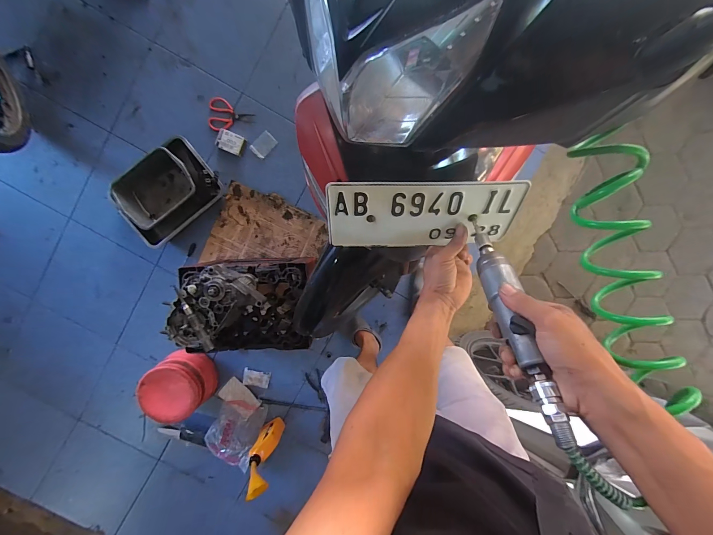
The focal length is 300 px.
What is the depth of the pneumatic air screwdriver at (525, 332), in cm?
33.5
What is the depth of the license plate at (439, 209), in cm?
43.6
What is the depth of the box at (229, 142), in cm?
122.6
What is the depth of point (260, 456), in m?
1.165
